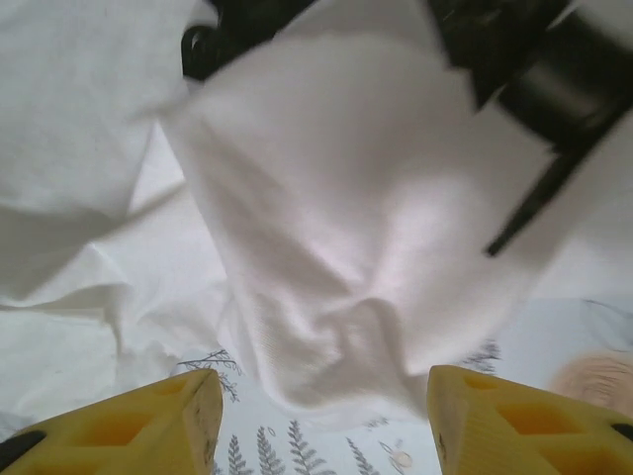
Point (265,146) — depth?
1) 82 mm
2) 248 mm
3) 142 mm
3
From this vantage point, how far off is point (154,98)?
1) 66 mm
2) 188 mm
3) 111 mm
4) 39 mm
2
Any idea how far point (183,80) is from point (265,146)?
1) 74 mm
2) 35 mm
1
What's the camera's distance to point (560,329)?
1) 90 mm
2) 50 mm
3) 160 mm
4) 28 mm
3
